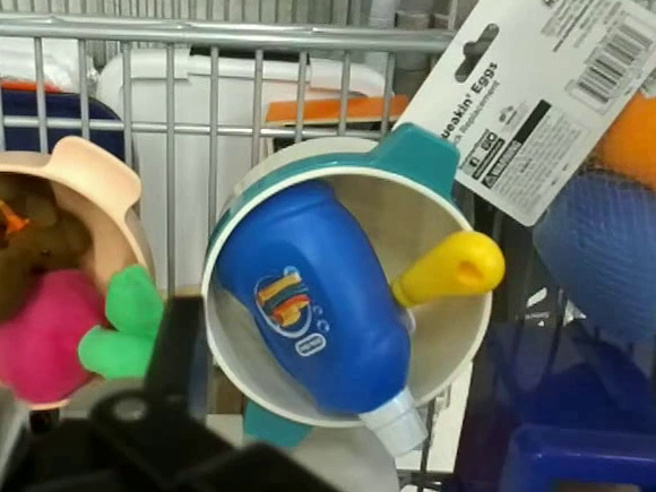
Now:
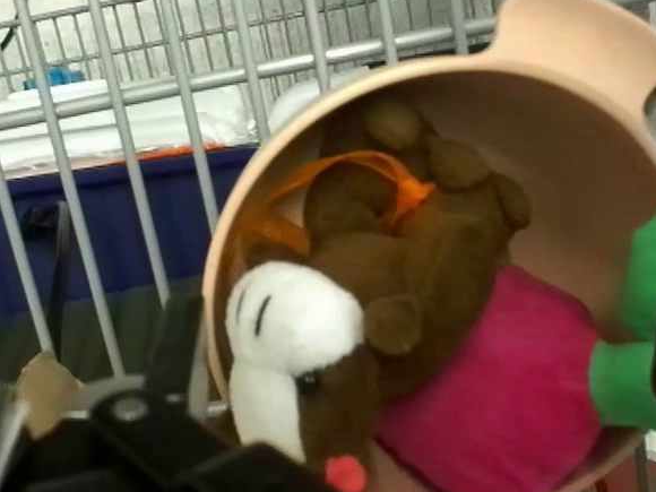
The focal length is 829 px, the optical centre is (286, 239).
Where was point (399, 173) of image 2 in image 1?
[7, 212]
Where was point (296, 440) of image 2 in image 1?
out of view
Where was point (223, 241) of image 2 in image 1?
out of view
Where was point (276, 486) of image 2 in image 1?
on the gripper
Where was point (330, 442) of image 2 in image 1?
out of view
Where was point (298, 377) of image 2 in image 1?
out of view
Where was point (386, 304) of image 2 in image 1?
out of view
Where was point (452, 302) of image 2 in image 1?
out of view
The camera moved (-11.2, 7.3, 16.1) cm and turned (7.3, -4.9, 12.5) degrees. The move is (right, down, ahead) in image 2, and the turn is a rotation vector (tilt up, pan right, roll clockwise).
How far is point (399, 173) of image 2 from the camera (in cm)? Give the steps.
Match in image 1: (7, 212)
Lens distortion: small
Corrected for the turn = (7, 212) rotated by (-7.3, 4.9, -12.5) degrees = (94, 369)
Shift in x = 94 - 399 = -305 px
Pixels from centre = 94 - 286 = -192 px
Depth = (focal length × move right - pixels from centre × move ahead) / shift = (829 × (-11.2) - (-192) × 16.1) / (-305) = (-9284.8 - (-3091.2)) / (-305) = -6193.6 / (-305) = 20.3 cm
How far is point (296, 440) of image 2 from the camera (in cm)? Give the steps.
Match in image 1: out of view, so can't triangulate
Depth by eye ≈ 17.3 cm
